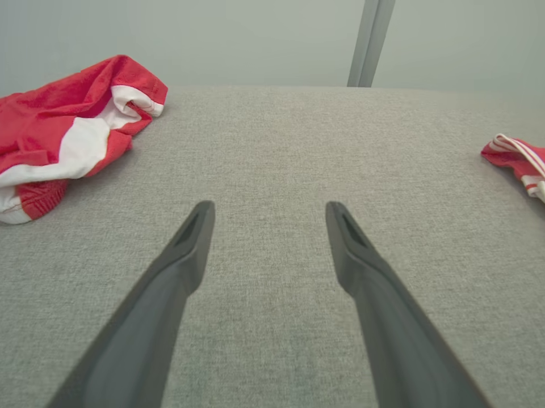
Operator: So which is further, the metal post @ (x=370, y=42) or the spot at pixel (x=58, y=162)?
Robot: the metal post @ (x=370, y=42)
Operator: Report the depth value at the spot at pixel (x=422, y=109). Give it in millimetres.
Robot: around 329 millimetres
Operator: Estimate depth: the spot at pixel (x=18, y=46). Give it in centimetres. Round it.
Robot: around 52 centimetres
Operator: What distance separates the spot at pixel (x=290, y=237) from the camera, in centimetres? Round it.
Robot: around 18 centimetres
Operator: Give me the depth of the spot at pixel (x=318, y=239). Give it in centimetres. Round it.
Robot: around 18 centimetres
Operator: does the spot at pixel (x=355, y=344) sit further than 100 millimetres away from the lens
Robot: yep
